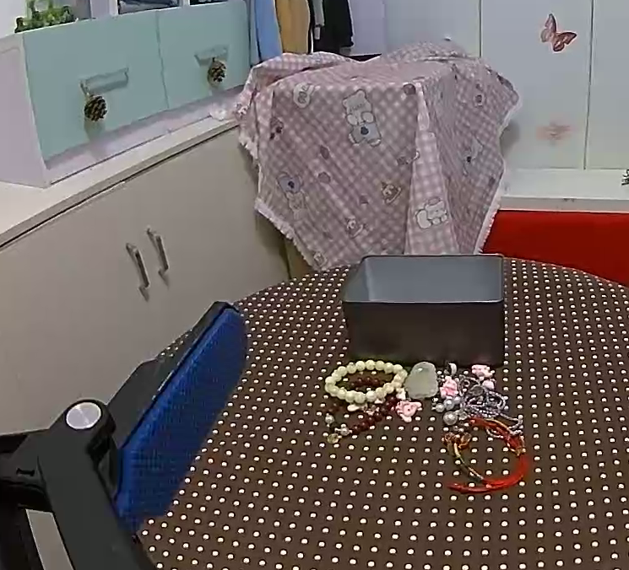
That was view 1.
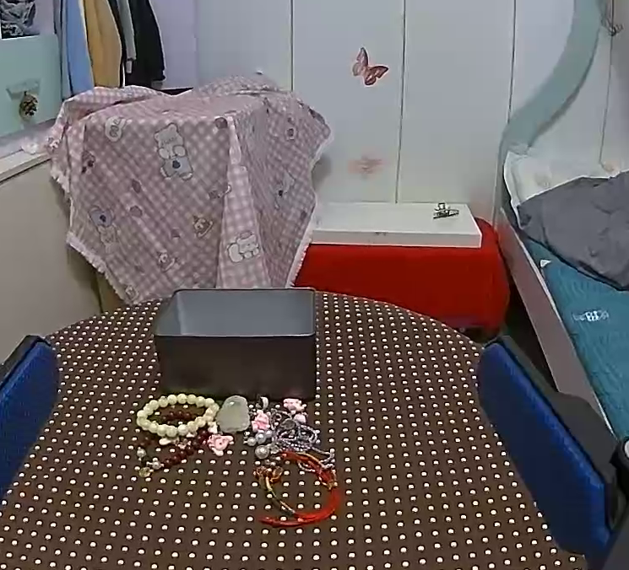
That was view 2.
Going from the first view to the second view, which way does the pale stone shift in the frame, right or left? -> left
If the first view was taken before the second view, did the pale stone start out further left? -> no
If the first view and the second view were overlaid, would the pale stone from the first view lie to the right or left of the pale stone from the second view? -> right
